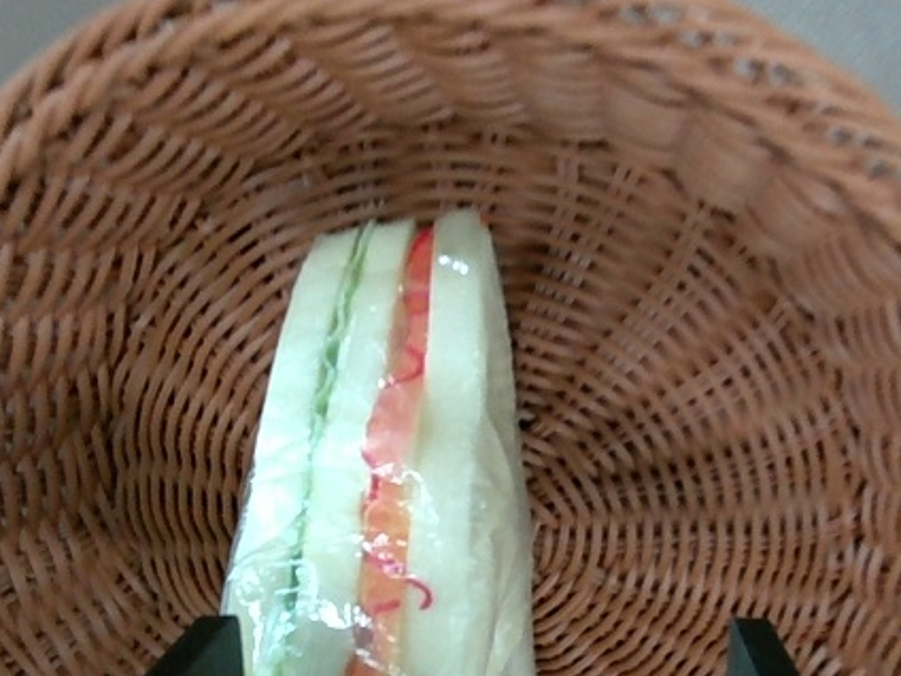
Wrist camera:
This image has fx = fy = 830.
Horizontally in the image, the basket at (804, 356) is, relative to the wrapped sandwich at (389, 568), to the right.
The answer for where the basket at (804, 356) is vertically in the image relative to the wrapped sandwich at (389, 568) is up.
